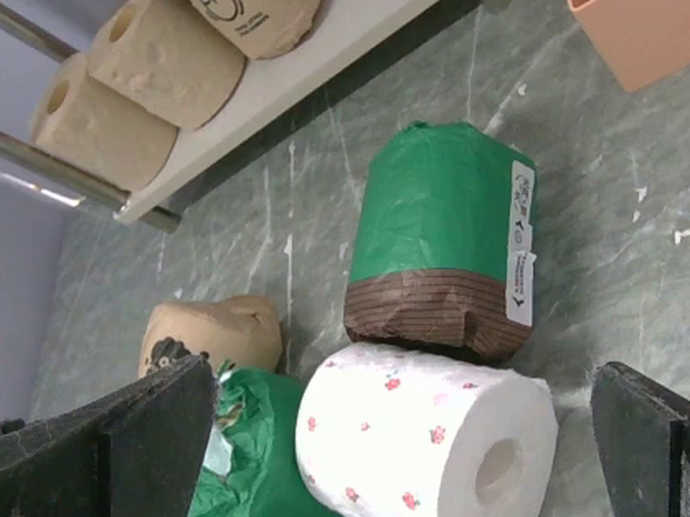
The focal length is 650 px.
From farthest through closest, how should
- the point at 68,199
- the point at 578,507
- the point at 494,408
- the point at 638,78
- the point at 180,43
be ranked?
the point at 68,199, the point at 180,43, the point at 638,78, the point at 578,507, the point at 494,408

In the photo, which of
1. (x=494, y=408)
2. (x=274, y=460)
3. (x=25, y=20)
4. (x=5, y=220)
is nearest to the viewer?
(x=494, y=408)

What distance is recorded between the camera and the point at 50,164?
714 mm

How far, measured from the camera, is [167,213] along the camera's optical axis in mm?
800

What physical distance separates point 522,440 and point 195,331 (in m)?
0.278

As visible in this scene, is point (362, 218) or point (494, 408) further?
point (362, 218)

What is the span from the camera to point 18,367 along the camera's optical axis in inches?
37.31

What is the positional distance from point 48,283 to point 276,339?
2.001 feet

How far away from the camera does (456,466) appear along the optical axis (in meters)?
0.309

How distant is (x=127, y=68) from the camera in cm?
64.5

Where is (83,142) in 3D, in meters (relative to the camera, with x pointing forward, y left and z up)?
(0.697, 0.261, 0.115)

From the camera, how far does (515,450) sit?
13.57 inches

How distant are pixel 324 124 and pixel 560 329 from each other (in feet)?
1.184

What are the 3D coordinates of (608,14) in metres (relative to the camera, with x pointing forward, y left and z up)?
(0.374, -0.156, 0.145)

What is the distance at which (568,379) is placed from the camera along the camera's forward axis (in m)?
0.384

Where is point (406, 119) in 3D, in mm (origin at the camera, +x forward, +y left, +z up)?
(586, -56, 124)

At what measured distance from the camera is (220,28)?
628mm

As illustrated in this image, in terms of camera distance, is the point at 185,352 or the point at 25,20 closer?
the point at 185,352

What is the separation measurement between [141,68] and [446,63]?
0.288 metres

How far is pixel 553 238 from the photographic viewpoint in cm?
43.0

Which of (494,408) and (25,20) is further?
(25,20)

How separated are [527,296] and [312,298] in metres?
0.252

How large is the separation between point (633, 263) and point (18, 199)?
3.111 feet
